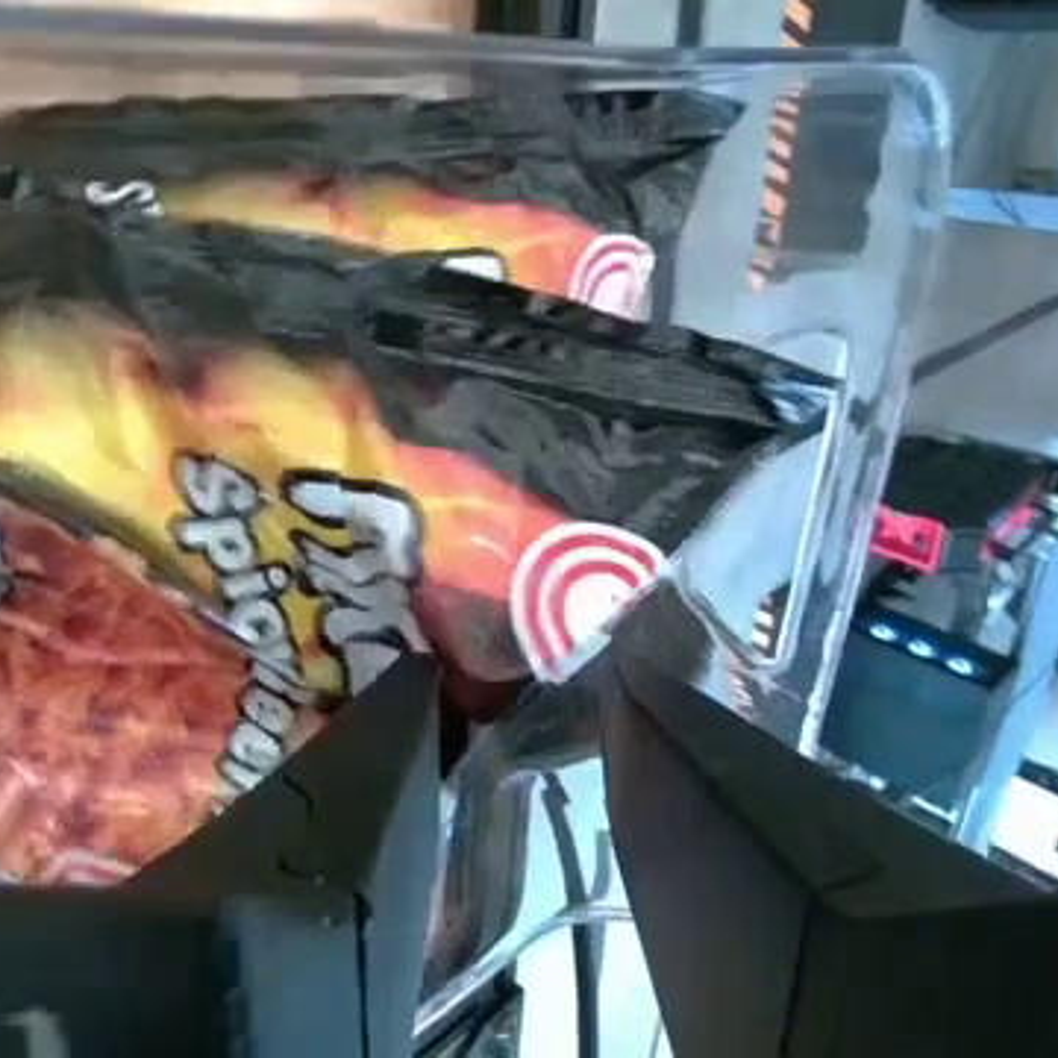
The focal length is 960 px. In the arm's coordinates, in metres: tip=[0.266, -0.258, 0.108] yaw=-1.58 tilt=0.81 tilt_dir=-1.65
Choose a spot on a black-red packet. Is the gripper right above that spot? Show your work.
Black-red packet: at (221, 559)
Going straight down, the gripper lands at: (40, 454)
Error right in the picture: about -0.019 m, after correcting for the viewing angle (in raw pixels, the point is right of the landing spot)
Error up in the picture: about 0.014 m, after correcting for the viewing angle (in raw pixels, the point is below the landing spot)
Picture right, in the arm's axes = (cos(yaw), sin(yaw)) = (cos(-1.58), sin(-1.58)) = (-0.009, -1.000)
Picture up, in the arm's axes = (-sin(yaw), cos(yaw)) = (1.000, -0.009)
Move = error right * picture right + error up * picture up = -0.019 * (-0.009, -1.000) + 0.014 * (1.000, -0.009) = (0.014, 0.019) m
New position = tip + move = (0.266, -0.258) + (0.014, 0.019) = (0.280, -0.239) m
Length of the move = sqrt(0.014^2 + 0.019^2) = 0.024 m
Lined up (within 0.02 m)? 0.024 >= 0.02, so no
